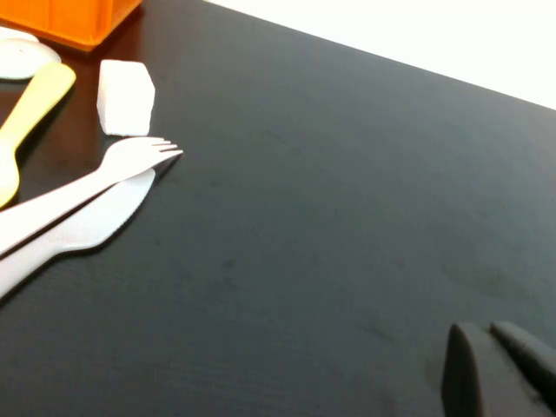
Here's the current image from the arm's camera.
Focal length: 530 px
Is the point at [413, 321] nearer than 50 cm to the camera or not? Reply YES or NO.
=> YES
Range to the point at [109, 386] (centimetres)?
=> Maybe 21.2 cm.
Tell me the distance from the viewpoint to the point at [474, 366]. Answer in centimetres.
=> I'd estimate 9.8 cm.
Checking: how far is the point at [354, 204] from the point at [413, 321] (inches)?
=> Somewhere around 3.7 in.
